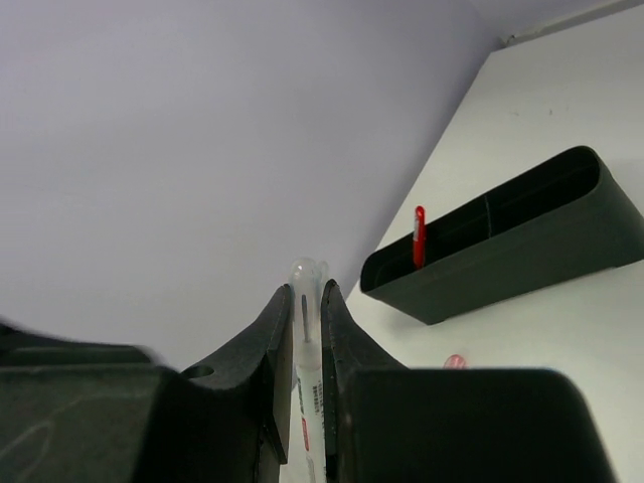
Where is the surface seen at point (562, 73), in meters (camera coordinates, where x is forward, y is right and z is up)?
(0.487, 0.296, 0.211)

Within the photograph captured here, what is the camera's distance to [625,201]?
288mm

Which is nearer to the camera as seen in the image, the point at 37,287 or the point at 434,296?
the point at 434,296

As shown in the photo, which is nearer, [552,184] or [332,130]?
[552,184]

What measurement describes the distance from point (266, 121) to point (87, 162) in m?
0.230

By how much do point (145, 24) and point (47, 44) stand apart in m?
0.109

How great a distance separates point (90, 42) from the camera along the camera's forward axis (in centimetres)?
45.8

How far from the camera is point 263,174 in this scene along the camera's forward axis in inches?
22.02

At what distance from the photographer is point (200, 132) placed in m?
0.519

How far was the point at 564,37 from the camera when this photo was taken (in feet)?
1.710

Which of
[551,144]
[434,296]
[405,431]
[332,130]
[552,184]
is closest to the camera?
[405,431]

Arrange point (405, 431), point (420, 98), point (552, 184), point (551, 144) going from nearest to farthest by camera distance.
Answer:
point (405, 431) < point (552, 184) < point (551, 144) < point (420, 98)

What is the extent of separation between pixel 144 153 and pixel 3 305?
0.794 feet

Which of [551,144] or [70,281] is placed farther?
[70,281]

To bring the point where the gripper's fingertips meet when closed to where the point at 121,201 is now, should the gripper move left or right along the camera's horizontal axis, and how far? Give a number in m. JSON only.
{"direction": "left", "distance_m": 0.249}

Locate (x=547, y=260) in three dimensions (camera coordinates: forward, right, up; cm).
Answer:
(32.9, 18.7, -1.3)

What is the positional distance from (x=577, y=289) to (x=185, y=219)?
45.1cm

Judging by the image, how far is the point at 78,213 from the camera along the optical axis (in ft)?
1.575

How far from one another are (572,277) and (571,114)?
0.211 m

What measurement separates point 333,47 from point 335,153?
0.149 metres

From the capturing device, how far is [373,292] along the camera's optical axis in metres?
0.412

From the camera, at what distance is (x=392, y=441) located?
3.0cm

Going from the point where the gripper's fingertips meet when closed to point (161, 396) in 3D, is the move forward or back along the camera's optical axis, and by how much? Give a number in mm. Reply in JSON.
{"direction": "back", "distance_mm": 112}

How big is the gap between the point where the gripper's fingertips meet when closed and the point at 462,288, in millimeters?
268

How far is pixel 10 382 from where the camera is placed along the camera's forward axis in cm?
3.3

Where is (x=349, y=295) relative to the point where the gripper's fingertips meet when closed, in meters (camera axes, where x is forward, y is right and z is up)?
(0.486, 0.046, -0.062)

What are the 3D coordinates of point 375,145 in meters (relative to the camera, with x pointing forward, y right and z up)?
(0.617, 0.080, 0.154)
